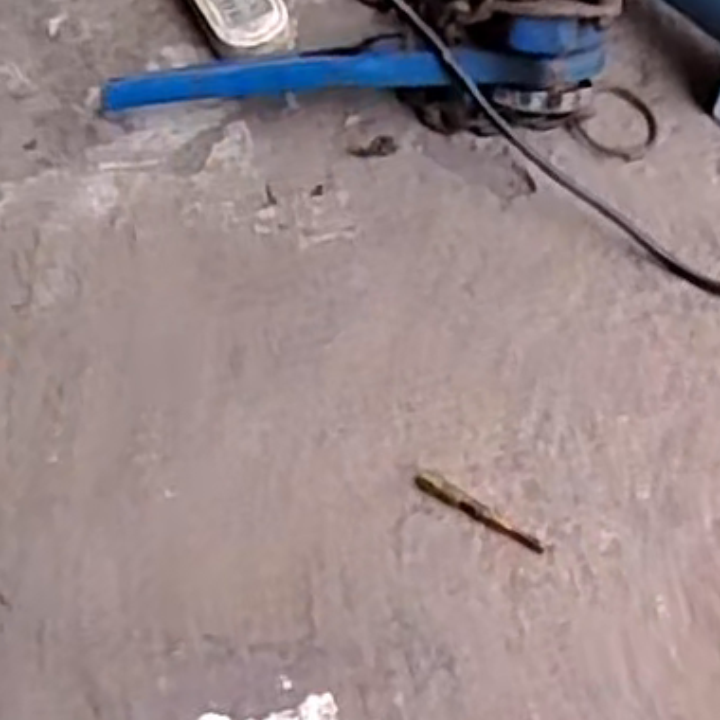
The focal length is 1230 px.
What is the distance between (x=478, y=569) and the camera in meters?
0.69

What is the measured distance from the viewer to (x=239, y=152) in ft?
2.65

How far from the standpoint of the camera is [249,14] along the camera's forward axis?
2.709 ft

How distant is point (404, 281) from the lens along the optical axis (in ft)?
2.51

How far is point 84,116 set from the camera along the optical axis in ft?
2.70

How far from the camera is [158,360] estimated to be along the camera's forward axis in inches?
29.25

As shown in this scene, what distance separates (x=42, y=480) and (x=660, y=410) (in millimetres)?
360

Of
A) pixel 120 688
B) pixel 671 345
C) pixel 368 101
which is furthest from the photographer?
pixel 368 101

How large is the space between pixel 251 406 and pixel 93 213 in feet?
0.56

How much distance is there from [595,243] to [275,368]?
0.717 ft

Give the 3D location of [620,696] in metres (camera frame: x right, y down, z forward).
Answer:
(0.137, 0.177, 0.658)

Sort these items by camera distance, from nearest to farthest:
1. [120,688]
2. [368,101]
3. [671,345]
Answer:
[120,688] < [671,345] < [368,101]

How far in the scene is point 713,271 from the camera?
2.545 ft

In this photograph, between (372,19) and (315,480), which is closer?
(315,480)

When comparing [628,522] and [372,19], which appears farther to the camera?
[372,19]

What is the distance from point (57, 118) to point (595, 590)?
0.46 m

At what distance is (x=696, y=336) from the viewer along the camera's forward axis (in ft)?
2.47

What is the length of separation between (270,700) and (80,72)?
0.44 meters

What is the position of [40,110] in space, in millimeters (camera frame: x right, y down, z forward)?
(-215, -168, 825)

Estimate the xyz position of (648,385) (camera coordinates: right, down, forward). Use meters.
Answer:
(0.172, 0.015, 0.733)

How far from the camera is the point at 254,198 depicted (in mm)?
794

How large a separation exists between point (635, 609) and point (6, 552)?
34.7cm

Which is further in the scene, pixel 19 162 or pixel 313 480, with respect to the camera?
pixel 19 162
